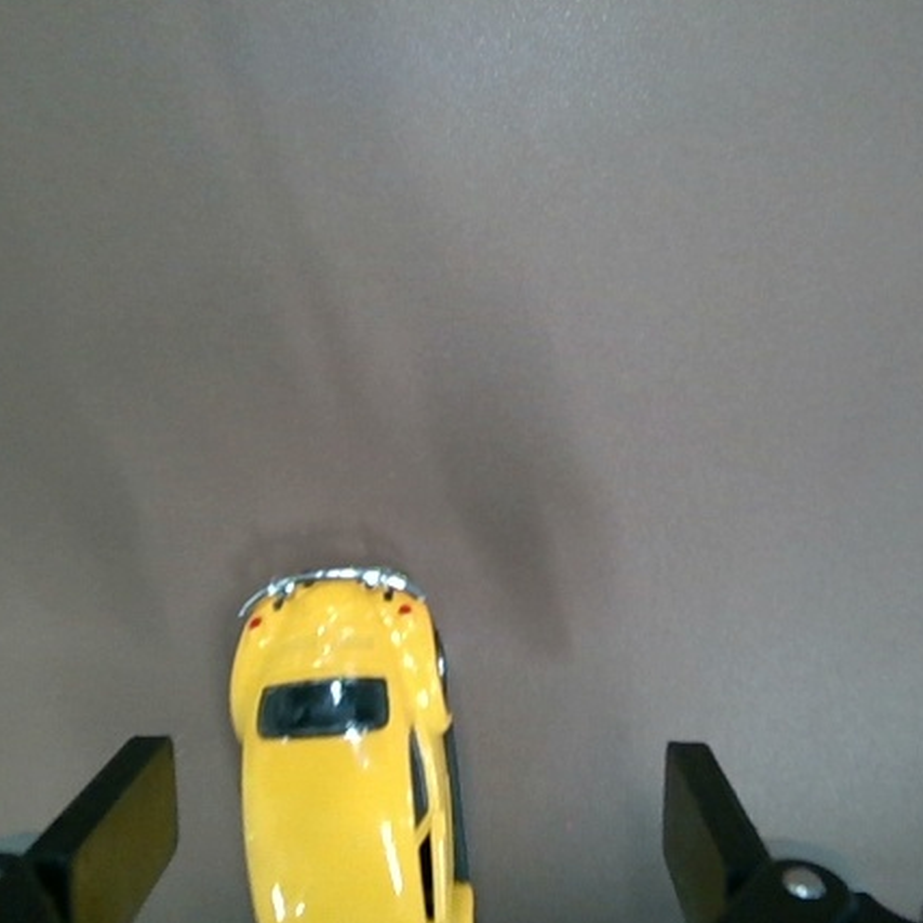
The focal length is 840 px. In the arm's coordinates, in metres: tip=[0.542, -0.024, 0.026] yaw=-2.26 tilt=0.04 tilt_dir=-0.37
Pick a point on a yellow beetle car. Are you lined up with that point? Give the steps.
Yellow beetle car: pixel (353, 800)
Spot straight below the gripper: (429, 751)
Offset right in the image ≈ -0.014 m
Offset up in the image ≈ -0.006 m
Image right, in the arm's axes = (cos(yaw), sin(yaw)) = (cos(-2.26), sin(-2.26)) = (-0.636, -0.772)
Image up, in the arm's axes = (-sin(yaw), cos(yaw)) = (0.772, -0.636)
Move = offset right × image right + offset up × image up = -0.014 × (-0.636, -0.772) + (-0.006) × (0.772, -0.636) = (0.004, 0.015) m
New position = tip + move = (0.542, -0.024) + (0.004, 0.015) = (0.546, -0.009) m
Distance to move = √(0.004² + 0.015²) = 0.016 m
Lined up (within 0.02 m)? 0.016 < 0.02, so yes
